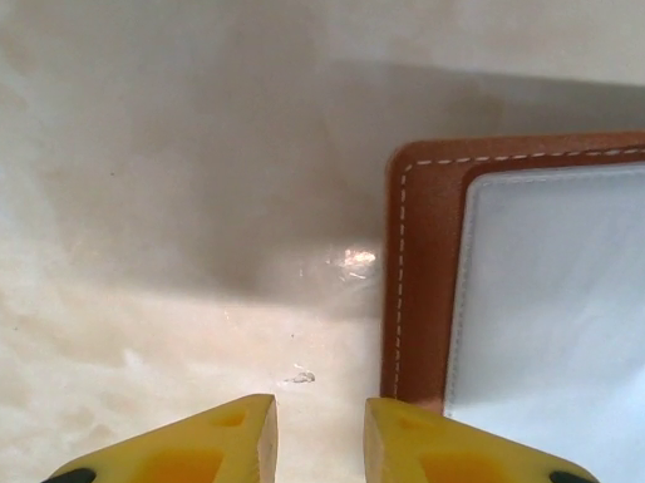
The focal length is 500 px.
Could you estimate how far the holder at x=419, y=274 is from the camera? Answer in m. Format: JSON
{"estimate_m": 0.098}

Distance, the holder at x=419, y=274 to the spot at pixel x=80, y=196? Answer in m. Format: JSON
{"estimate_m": 0.074}

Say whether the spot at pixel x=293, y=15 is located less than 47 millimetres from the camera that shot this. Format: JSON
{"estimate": false}

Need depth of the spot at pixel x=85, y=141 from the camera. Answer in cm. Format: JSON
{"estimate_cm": 10.0}

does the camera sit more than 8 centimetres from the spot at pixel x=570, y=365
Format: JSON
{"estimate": true}

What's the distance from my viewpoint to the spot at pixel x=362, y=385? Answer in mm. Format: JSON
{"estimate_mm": 120}

